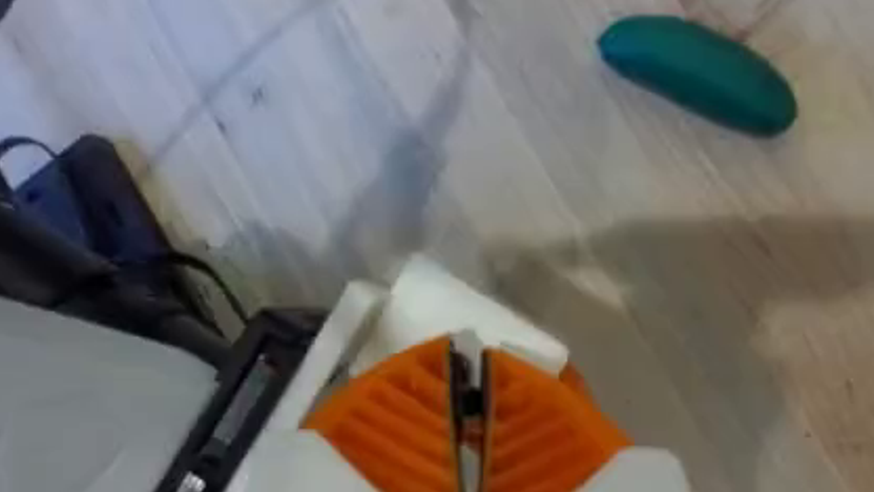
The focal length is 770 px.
Question: Depth estimate for the teal-green vegetable, please.
Answer: 32.6 cm

Question: real length of the teal-green vegetable?
Answer: 8.8 cm

